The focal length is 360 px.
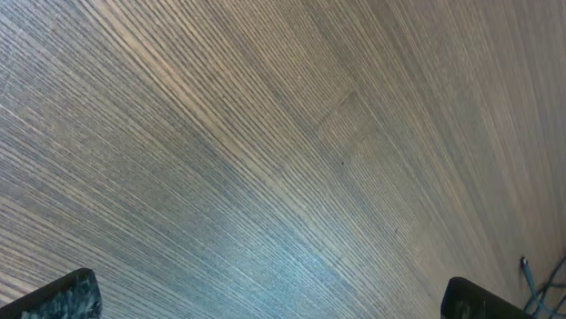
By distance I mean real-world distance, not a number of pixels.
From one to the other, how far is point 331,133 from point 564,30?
0.322 meters

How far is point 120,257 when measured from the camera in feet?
0.660

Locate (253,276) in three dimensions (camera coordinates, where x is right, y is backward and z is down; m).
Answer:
(-0.021, -0.253, 0.082)

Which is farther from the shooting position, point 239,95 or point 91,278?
point 239,95

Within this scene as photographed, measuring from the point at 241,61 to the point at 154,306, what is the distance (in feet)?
0.519

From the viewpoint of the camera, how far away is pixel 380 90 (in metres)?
0.274

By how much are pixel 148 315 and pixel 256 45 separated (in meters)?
0.177

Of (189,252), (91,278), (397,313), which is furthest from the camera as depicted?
(397,313)

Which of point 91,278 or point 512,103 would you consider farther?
point 512,103

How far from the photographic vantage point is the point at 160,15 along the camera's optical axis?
18.3 cm

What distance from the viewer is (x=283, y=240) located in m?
0.260

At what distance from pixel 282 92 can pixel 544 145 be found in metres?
0.372

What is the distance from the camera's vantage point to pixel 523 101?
0.383 metres

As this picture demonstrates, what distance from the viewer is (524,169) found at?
421 millimetres

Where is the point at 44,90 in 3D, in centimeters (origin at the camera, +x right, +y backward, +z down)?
(-11.1, -16.4, -3.2)

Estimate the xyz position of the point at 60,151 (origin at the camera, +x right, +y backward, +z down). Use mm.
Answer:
(-109, -174, -4)

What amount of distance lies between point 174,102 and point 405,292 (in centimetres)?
29.1

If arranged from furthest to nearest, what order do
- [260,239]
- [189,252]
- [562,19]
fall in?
[562,19] → [260,239] → [189,252]

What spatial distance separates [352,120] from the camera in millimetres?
266

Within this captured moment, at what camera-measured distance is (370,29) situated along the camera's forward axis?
0.255 metres

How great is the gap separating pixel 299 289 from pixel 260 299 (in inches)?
1.35

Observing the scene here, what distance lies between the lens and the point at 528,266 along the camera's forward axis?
495 millimetres

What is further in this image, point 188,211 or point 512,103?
point 512,103
